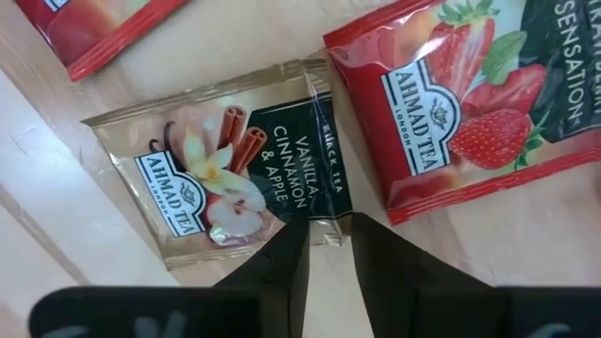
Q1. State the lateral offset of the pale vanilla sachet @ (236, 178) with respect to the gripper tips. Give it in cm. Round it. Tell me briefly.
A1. 3 cm left or so.

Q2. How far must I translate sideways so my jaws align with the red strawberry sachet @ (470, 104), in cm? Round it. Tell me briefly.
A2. Roughly 4 cm right for the red strawberry sachet @ (470, 104).

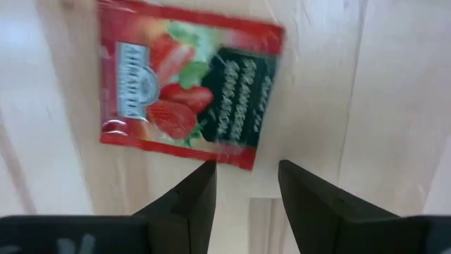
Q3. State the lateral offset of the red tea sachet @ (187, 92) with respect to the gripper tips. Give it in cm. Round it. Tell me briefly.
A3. 3 cm left or so.

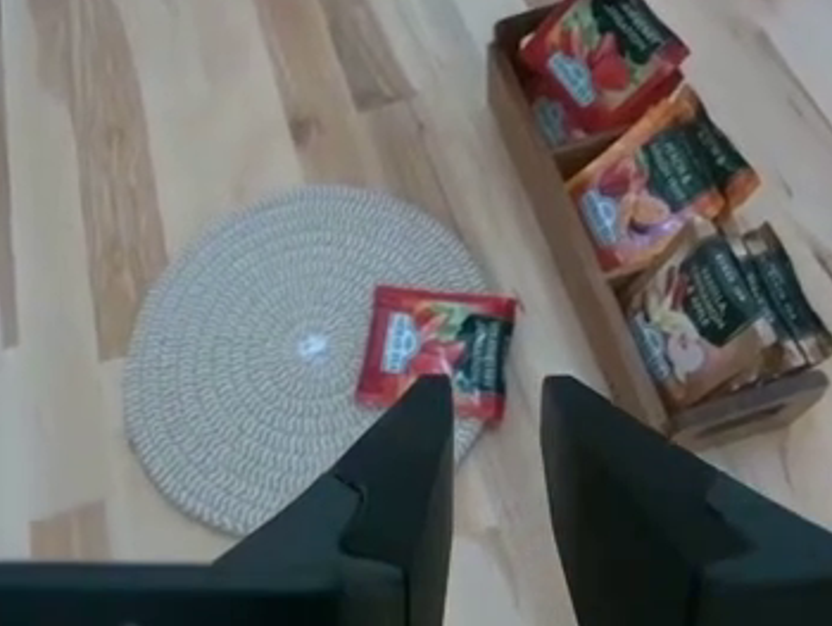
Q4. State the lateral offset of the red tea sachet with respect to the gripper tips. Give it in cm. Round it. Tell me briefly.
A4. 8 cm right or so.

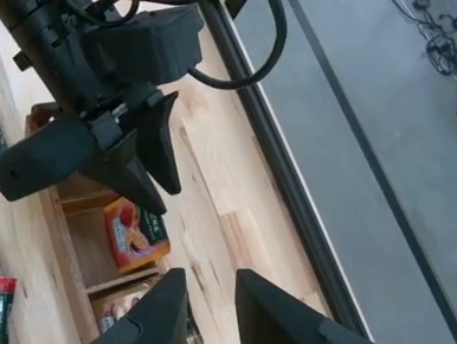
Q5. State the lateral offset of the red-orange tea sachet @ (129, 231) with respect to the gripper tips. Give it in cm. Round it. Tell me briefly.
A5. 5 cm left or so.

